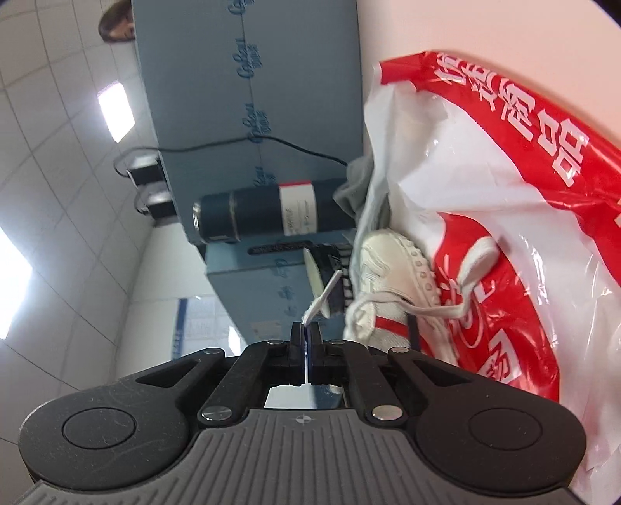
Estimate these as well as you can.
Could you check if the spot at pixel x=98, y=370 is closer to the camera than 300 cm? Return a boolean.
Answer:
True
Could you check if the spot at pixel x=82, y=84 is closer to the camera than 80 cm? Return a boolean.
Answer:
False
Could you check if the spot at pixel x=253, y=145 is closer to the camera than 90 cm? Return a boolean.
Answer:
True
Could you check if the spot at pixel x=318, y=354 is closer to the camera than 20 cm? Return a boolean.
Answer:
True
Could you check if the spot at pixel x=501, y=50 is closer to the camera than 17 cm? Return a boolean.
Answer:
True
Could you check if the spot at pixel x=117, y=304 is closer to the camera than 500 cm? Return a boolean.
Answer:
True
